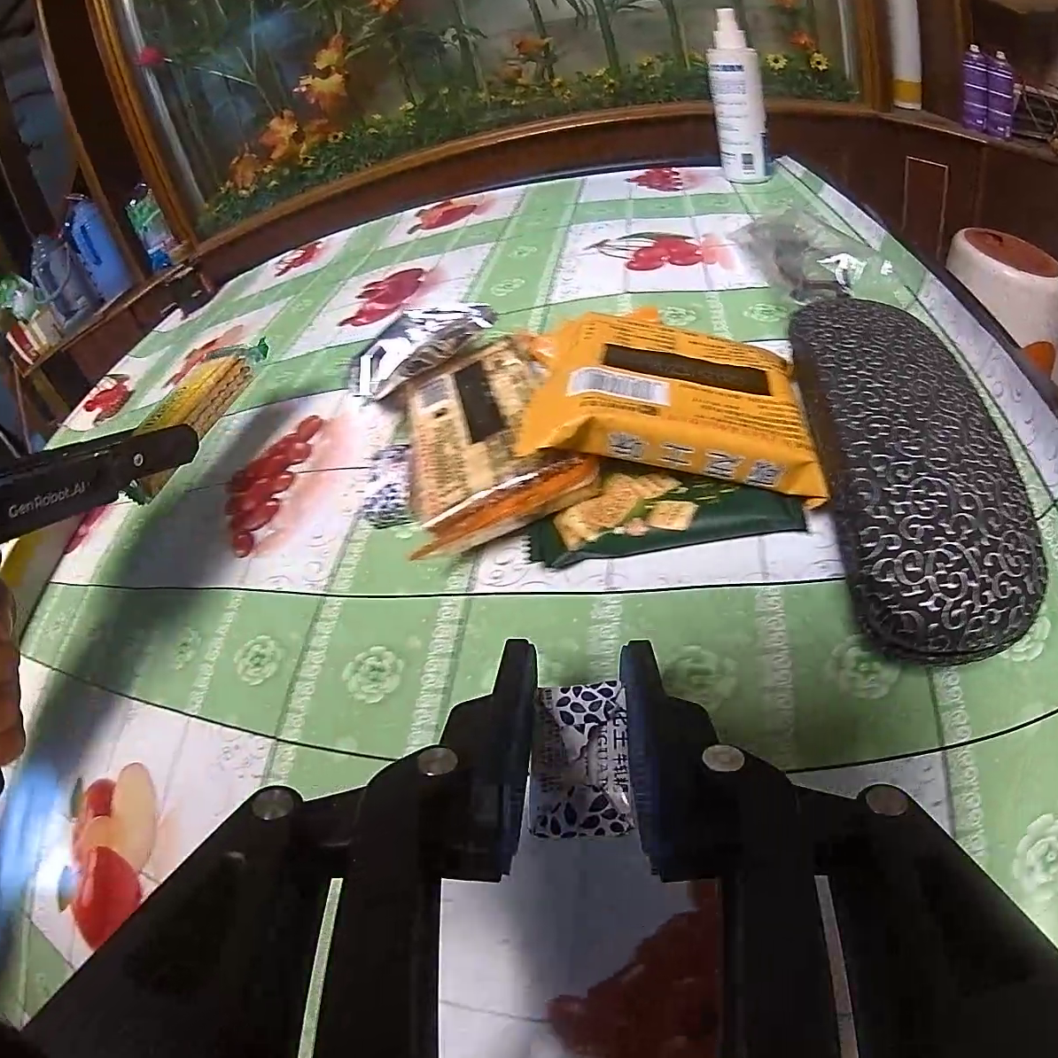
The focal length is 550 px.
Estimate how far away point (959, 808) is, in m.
0.099
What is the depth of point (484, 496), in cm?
16.7
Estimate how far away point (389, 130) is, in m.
1.003
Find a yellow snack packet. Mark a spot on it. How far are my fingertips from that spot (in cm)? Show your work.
Where the fingertips would meet: pixel (577, 666), depth: about 12.9 cm
Yellow snack packet: pixel (630, 387), depth: about 16.7 cm
Forward = object depth - fingertip depth = 16.7 - 12.9 = 3.8 cm
Right of the fingertips: about 1.7 cm
Down from the fingertips: about -7.7 cm
Straight-line distance = sqrt(forward^2 + right^2 + down^2) = sqrt(3.8^2 + 1.7^2 + (-7.7)^2) = 8.8 cm
